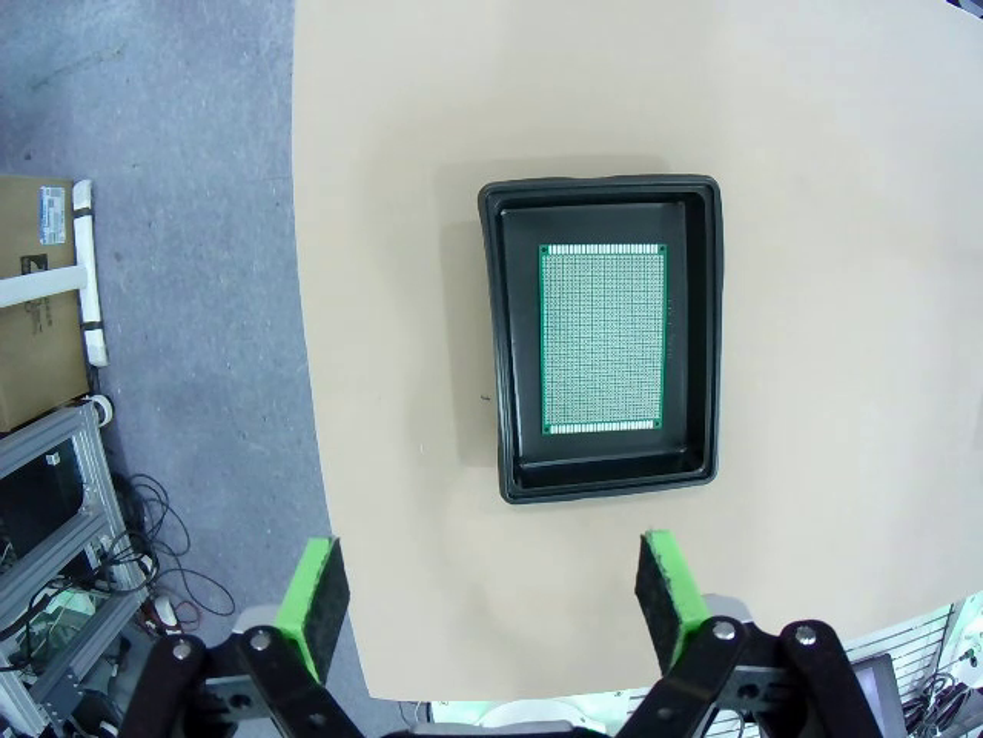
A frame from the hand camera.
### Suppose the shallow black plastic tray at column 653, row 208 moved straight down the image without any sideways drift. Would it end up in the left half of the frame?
No

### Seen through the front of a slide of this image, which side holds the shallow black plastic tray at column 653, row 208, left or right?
Right

